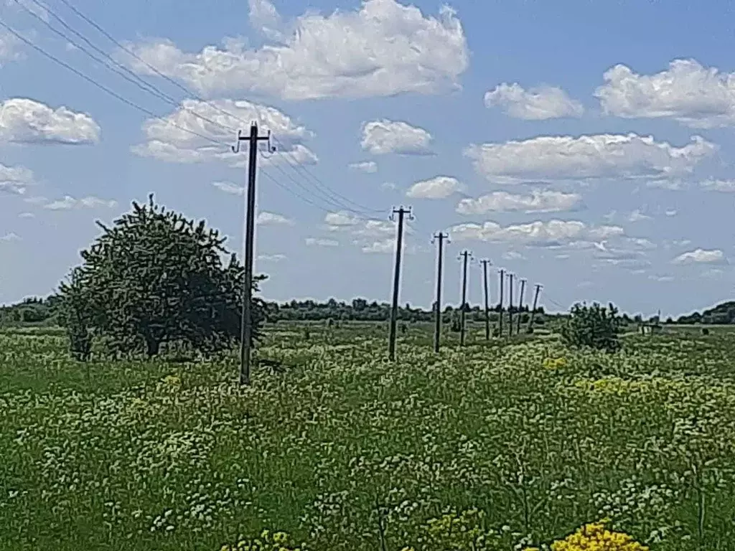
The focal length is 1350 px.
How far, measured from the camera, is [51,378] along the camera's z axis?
34344 millimetres

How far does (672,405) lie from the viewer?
2228 cm

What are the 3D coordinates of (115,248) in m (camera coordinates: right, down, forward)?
(-8.91, -0.95, 47.75)

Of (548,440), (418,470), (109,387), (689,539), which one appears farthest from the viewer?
(109,387)

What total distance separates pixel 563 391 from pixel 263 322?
2550cm

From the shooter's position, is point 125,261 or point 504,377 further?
point 125,261

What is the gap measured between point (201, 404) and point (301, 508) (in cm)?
1075

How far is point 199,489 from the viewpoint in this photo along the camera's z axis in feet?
49.5

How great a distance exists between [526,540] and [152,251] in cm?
3705

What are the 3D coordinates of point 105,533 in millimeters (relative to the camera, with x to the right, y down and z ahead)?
(-2544, 2509, 13109)

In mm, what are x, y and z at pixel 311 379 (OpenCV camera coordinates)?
(-1303, 2430, 31578)

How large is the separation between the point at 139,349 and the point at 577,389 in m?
24.1

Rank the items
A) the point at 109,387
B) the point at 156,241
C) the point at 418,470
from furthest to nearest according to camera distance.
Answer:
the point at 156,241, the point at 109,387, the point at 418,470

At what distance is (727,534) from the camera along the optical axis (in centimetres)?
1184

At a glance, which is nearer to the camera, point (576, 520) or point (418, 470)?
point (576, 520)

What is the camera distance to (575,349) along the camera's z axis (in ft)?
174

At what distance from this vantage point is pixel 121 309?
4631cm

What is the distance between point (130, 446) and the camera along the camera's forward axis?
18953 mm

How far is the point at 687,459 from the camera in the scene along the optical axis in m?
16.0

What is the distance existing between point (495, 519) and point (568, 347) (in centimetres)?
4320

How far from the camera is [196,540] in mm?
12414

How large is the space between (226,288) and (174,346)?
2.74m

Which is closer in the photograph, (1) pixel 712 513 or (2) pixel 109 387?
(1) pixel 712 513
